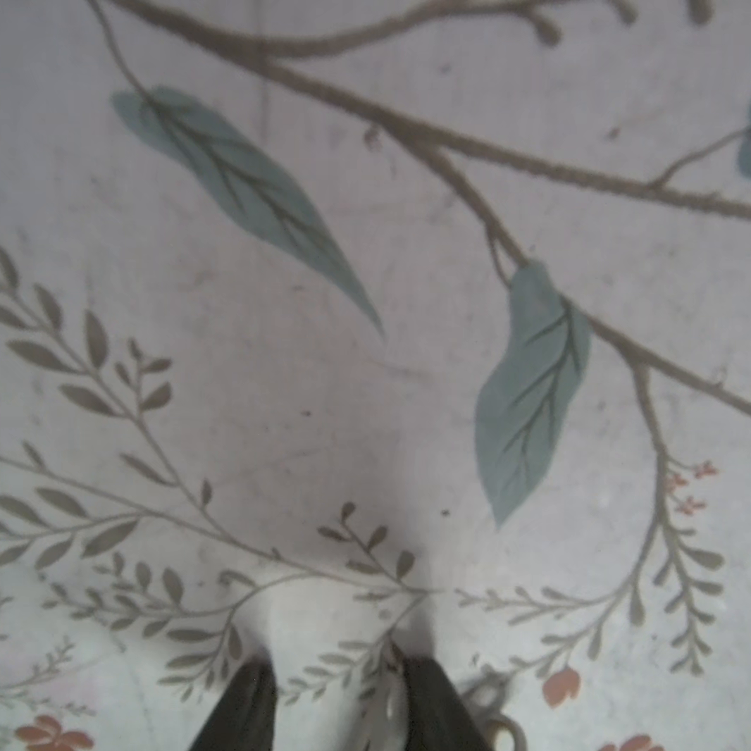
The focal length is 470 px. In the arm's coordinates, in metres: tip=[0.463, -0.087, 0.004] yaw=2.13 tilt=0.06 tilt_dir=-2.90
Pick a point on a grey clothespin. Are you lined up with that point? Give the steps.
Grey clothespin: at (375, 733)
Going straight down, the gripper lands at: (351, 678)
Offset right in the picture ≈ 0.004 m
Offset up in the picture ≈ -0.008 m
Picture right, in the arm's axes = (cos(yaw), sin(yaw)) = (cos(2.13), sin(2.13)) = (-0.531, 0.848)
Picture up, in the arm's axes = (-sin(yaw), cos(yaw)) = (-0.848, -0.531)
Move = offset right * picture right + offset up * picture up = 0.004 * (-0.531, 0.848) + (-0.008) * (-0.848, -0.531) = (0.005, 0.008) m
Goal = tip + move = (0.463, -0.087) + (0.005, 0.008) = (0.468, -0.079) m
Distance to move = sqrt(0.005^2 + 0.008^2) = 0.009 m
Lined up (within 0.02 m)? 0.009 < 0.02, so yes
